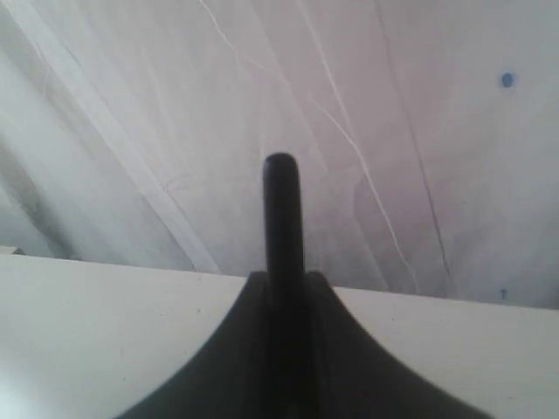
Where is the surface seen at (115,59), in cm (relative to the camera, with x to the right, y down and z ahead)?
(-18.8, -15.2, 50.3)

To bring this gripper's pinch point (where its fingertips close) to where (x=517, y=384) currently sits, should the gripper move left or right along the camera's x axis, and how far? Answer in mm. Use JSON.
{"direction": "right", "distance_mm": 156}

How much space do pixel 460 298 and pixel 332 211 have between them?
172 millimetres

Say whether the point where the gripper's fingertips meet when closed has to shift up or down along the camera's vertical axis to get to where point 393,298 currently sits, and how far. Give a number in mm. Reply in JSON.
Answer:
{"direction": "down", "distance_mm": 62}

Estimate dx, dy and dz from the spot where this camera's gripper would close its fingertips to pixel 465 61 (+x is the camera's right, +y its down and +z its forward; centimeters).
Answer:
(13.9, -13.1, 20.6)

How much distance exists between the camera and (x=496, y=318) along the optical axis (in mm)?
329

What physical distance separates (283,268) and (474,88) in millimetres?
292

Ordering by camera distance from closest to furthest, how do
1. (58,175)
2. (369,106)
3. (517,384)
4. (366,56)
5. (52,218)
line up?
1. (517,384)
2. (366,56)
3. (369,106)
4. (58,175)
5. (52,218)

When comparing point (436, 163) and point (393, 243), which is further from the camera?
point (393, 243)

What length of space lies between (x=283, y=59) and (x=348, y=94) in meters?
0.069

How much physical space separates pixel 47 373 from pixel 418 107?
0.486 m

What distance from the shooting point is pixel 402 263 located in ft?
1.624

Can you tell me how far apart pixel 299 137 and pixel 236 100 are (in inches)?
3.06

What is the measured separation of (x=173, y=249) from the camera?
73.6cm

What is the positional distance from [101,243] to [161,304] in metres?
0.426

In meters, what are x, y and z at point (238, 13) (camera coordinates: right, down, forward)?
(-0.036, -0.160, 0.389)

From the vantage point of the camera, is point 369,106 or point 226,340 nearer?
point 226,340

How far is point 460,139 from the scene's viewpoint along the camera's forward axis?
1.202ft

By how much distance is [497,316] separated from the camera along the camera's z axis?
0.330 m

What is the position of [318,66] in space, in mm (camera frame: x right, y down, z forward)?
(36, -111, 386)

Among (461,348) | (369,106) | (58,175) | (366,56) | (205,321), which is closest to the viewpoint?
(461,348)

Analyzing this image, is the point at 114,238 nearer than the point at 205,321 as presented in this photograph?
No

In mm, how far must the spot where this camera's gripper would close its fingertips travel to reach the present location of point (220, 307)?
361

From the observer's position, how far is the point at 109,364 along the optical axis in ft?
1.514

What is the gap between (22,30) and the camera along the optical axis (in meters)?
0.550

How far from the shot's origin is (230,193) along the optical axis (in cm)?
56.3

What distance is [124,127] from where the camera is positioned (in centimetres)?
57.9
